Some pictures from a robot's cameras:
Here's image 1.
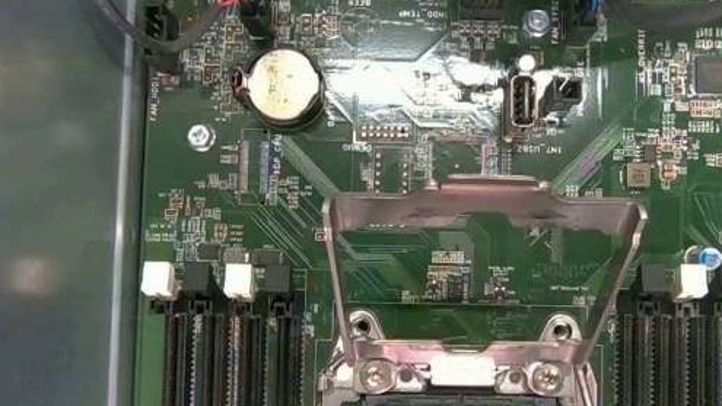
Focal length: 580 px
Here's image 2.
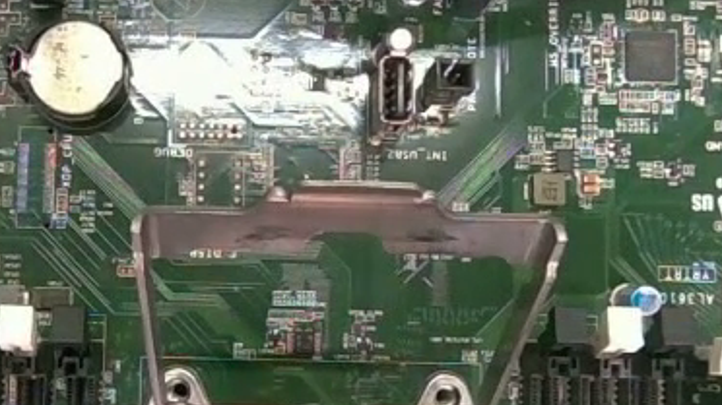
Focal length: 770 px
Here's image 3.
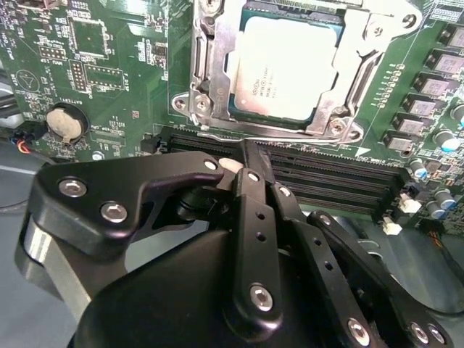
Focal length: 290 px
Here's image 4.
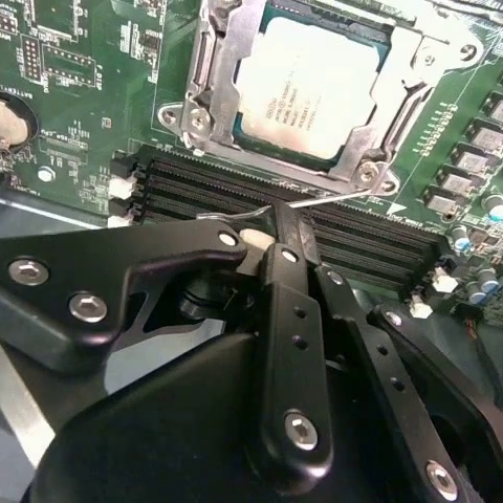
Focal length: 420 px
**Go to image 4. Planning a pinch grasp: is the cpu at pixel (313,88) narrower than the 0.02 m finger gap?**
no

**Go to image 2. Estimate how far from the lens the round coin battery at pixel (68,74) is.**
0.159 m

